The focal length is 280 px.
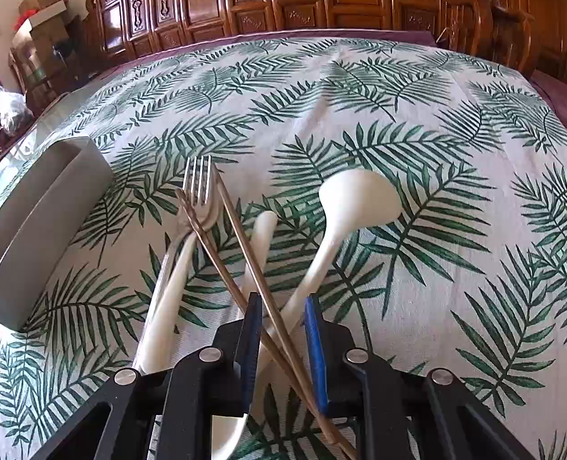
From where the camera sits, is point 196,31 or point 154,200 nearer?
point 154,200

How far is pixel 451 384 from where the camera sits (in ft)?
0.20

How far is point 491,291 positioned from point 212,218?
192 millimetres

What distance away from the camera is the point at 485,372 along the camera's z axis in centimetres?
10.4

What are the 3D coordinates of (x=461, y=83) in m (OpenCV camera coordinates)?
(0.247, -0.204, 0.288)

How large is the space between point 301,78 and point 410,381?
356 millimetres

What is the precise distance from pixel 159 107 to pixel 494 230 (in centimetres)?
42.4

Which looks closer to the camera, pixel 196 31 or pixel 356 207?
pixel 356 207

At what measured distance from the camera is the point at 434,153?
20.6 centimetres

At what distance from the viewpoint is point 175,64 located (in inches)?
19.60

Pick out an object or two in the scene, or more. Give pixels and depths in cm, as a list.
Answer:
- white spoons [330,236]: 15.4 cm
- fork [199,191]: 20.8 cm

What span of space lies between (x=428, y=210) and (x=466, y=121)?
15.2 centimetres

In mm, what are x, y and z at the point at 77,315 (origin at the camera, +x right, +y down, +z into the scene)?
(-157, 65, 163)

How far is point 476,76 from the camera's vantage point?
0.993 feet

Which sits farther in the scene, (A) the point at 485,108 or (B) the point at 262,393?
(A) the point at 485,108

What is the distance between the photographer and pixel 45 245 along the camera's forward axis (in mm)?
183

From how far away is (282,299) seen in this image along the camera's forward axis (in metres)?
0.15

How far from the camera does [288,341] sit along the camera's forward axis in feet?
0.43
